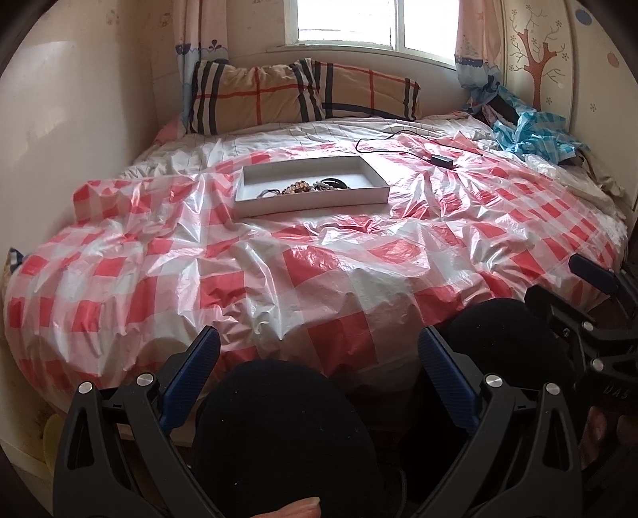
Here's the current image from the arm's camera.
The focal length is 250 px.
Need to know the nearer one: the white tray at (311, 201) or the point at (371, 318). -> the point at (371, 318)
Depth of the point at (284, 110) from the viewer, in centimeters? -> ~97.2 cm
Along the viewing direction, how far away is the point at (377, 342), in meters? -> ~0.218 m
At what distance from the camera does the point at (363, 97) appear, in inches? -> ~40.2 in
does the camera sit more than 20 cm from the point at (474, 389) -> no
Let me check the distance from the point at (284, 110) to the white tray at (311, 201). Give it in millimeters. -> ~800 mm
